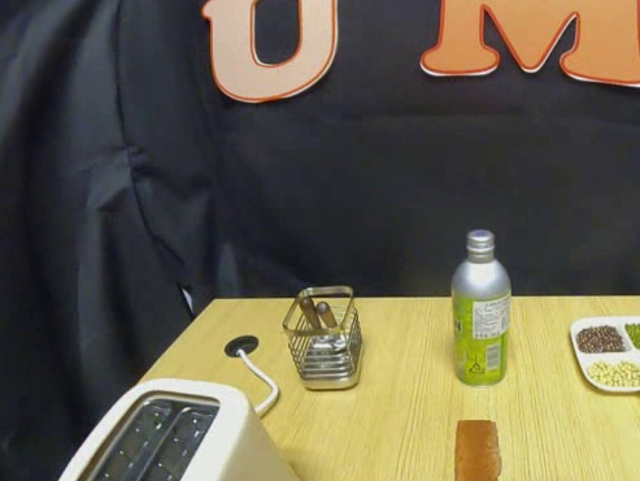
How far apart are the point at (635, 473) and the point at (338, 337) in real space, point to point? 362 mm
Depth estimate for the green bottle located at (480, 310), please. 402 mm
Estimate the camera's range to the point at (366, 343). 574 mm
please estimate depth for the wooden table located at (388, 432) 399 mm
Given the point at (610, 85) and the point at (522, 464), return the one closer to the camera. the point at (522, 464)
